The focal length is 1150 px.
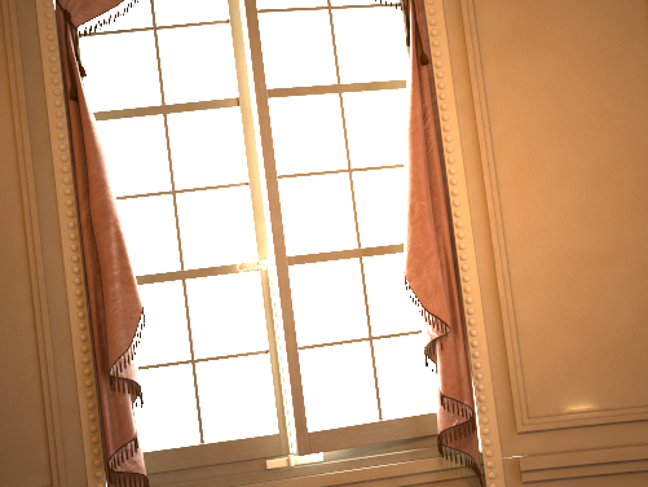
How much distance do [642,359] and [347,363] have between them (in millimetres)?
1061

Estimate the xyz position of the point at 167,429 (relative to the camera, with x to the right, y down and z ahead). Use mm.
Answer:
(-571, 680, 4252)

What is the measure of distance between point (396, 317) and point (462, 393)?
0.43m

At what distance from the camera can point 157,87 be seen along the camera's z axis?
4.33m

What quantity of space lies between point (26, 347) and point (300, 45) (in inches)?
57.7

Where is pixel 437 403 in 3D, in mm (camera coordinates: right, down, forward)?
(411, 576, 4128)

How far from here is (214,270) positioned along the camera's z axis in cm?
429

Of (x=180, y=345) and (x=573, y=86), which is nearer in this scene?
(x=573, y=86)

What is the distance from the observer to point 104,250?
12.8 feet

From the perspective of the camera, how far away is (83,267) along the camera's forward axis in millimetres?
4005

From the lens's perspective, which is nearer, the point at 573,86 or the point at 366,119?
the point at 573,86

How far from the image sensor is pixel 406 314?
430cm

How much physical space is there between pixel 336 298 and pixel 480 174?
700 millimetres

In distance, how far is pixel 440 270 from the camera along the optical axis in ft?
13.1

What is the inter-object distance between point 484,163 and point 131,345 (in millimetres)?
1375

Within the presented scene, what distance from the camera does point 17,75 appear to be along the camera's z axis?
13.1 ft

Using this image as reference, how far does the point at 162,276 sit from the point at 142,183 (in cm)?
35

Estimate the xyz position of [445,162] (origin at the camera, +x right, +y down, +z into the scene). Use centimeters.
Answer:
(44, -29, 410)

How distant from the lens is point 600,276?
3.98m

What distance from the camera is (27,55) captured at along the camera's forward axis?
4020 mm
